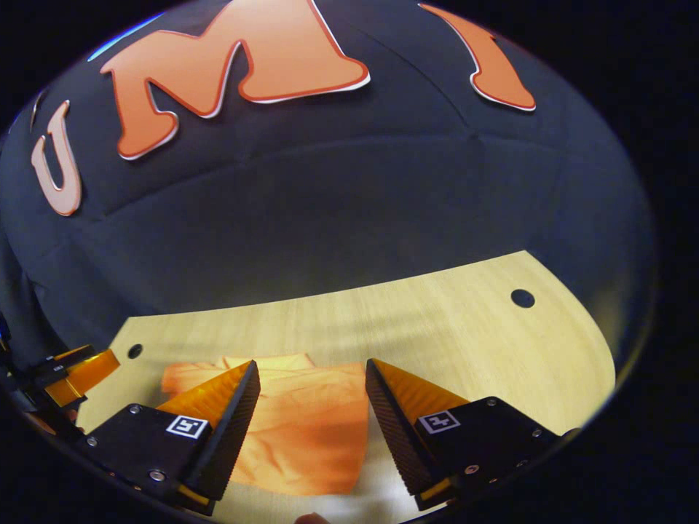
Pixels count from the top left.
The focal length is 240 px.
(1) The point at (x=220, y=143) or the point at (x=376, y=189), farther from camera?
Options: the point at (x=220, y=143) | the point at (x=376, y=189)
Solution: the point at (x=376, y=189)
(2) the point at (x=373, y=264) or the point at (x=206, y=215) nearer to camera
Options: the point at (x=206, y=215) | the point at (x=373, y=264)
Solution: the point at (x=206, y=215)
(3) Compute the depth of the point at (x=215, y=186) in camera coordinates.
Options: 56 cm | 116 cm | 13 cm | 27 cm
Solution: 27 cm
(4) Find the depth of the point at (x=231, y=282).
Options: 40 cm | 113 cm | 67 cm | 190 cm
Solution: 40 cm
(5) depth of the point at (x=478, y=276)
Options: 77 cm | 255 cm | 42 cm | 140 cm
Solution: 42 cm
